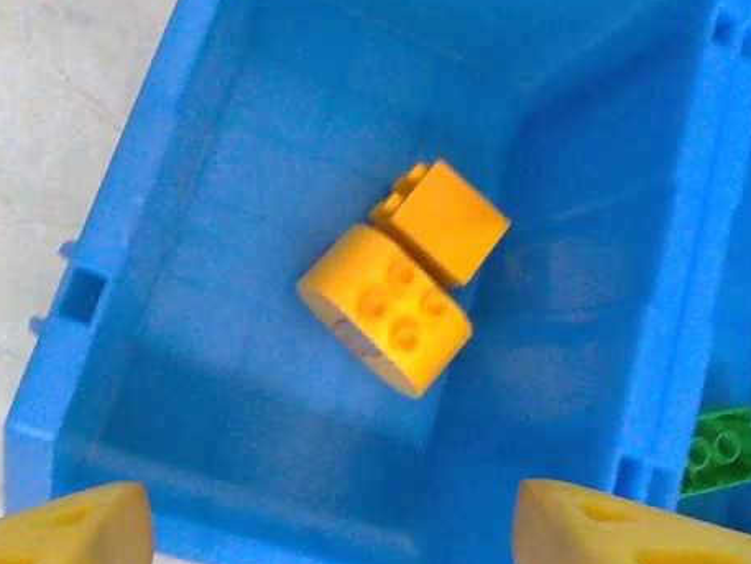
If you stood opposite the camera facing the lens, which side is the blue three-compartment bin seen at (633,71) on, right or left?
left

Suppose a robot must pull the blue three-compartment bin seen at (633,71), not push it, so it lines up with the image centre. Which side of the blue three-compartment bin seen at (633,71) should the gripper hold, right or left?
left

